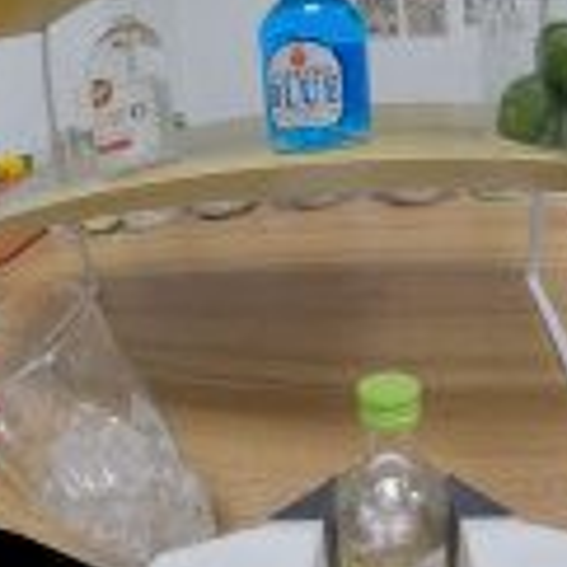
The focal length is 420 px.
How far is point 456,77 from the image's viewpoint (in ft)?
5.145

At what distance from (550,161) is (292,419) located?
0.201 metres

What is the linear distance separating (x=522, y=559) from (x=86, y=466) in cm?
11.7

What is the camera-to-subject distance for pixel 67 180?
0.711 ft

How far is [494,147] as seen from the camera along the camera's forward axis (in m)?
0.118

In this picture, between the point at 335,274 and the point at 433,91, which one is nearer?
the point at 335,274

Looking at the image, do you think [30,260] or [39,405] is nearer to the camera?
[39,405]

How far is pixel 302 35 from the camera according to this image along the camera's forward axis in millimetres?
118

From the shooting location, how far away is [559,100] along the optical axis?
0.097 metres

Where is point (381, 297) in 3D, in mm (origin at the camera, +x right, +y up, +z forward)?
(84, -12, 345)

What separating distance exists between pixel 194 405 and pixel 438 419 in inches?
6.28

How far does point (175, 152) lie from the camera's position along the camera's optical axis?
0.179 meters

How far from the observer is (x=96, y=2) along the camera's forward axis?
1184mm

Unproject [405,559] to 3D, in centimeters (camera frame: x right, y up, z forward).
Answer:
(2.8, -7.6, 9.0)

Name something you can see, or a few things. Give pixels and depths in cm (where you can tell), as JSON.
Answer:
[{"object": "green cap", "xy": [391, 400]}, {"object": "clear glass", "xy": [77, 438]}, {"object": "blue bottle", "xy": [316, 63], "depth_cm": 12.0}, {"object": "wooden shelf", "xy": [325, 166], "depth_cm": 12.3}, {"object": "desk", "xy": [349, 353], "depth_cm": 28.7}, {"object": "red label", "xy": [114, 147], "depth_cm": 15.8}]

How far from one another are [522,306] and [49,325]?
0.324 meters

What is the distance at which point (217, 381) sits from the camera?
287mm

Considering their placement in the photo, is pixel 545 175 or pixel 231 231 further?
pixel 231 231
